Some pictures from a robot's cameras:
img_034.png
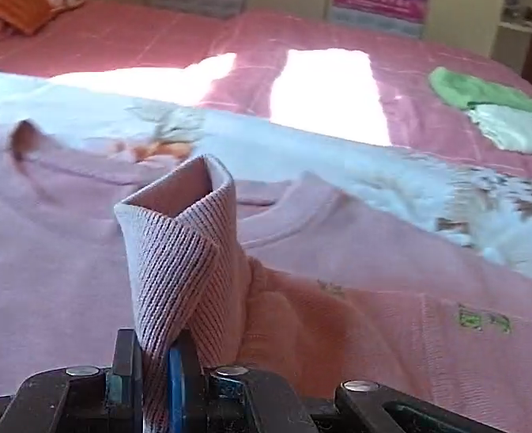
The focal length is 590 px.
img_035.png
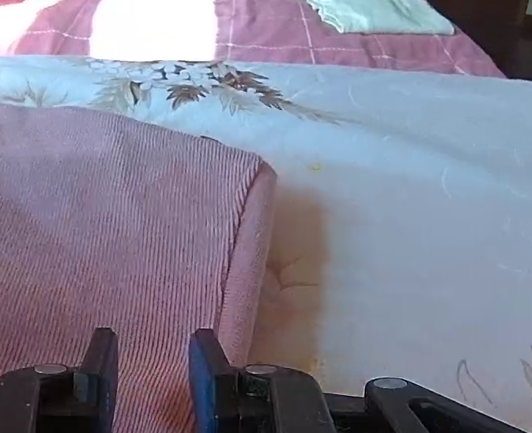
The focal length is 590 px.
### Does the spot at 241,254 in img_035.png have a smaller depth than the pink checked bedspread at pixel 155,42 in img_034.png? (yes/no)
yes

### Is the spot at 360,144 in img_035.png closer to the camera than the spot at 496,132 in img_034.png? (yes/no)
yes

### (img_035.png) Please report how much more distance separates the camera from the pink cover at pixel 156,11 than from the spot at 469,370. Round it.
3 ft

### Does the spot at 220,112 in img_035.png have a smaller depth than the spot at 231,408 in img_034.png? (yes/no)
no

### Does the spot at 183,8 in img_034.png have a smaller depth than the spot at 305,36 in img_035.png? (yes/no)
no

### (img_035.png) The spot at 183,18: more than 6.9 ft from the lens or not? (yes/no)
no

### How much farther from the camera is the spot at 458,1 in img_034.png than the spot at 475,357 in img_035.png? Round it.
7 ft

